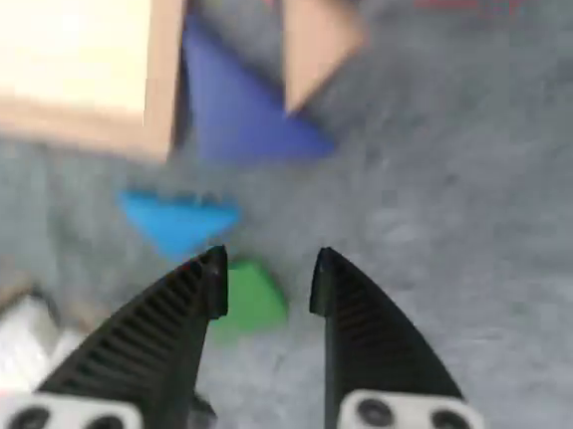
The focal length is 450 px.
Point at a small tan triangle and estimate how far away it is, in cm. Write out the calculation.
Position in the image: (321, 33)
Edges: (284, 37), (362, 35)
Span in pixels = √((362 − 284)² + (37 − 35)²) = 78 px
Actual span ≈ 2.4 cm
Depth = focal length × actual span ÷ span in pixels = 450 × 2.4 ÷ 78 = 13.8 cm
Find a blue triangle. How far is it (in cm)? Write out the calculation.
Position in the image: (244, 125)
Edges: (199, 152), (262, 81)
Span in pixels = √((262 − 199)² + (152 − 81)²) = 95 px
Actual span ≈ 3.4 cm
Depth = focal length × actual span ÷ span in pixels = 450 × 3.4 ÷ 95 = 16.1 cm
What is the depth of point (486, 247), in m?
0.180
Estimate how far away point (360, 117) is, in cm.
16.0
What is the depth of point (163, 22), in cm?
14.4
